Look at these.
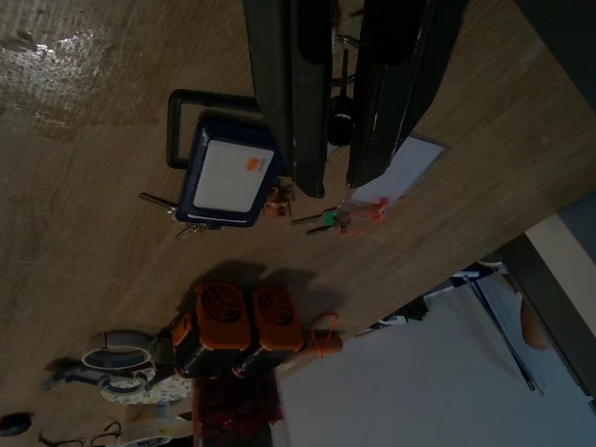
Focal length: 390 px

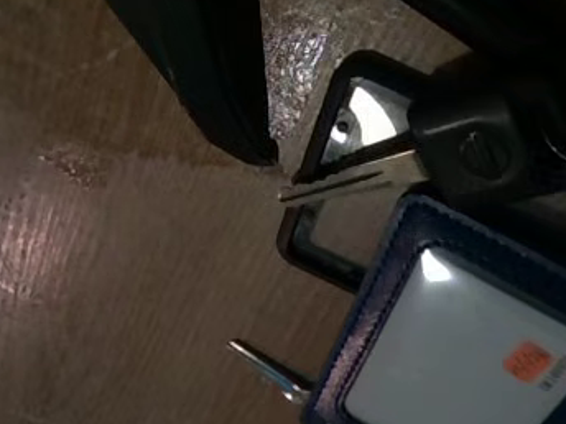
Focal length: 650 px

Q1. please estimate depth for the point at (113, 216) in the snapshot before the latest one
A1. The point at (113, 216) in the snapshot before the latest one sits about 13.1 inches away.

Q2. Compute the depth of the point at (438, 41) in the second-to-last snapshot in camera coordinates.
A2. It's roughly 2.6 inches from the lens.

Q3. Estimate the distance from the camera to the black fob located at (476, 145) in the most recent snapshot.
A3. The camera is 5.2 inches from the black fob located at (476, 145) in the most recent snapshot.

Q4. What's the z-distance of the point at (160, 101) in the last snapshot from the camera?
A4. Approximately 6.8 inches.

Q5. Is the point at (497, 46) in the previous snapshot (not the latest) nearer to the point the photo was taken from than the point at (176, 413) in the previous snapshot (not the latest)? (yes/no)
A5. yes

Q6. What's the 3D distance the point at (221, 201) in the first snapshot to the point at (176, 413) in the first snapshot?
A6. Straight line: 24.8 inches.

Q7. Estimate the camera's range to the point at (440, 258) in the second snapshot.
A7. About 6.1 inches.

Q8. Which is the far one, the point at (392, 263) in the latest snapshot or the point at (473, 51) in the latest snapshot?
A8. The point at (392, 263) in the latest snapshot is further away.

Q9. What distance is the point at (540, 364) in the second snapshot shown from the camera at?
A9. Somewhere near 6.3 inches.

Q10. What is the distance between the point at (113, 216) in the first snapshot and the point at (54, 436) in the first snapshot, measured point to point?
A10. Estimated: 32.6 inches.

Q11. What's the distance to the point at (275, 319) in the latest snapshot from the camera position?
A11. Somewhere near 8.2 inches.

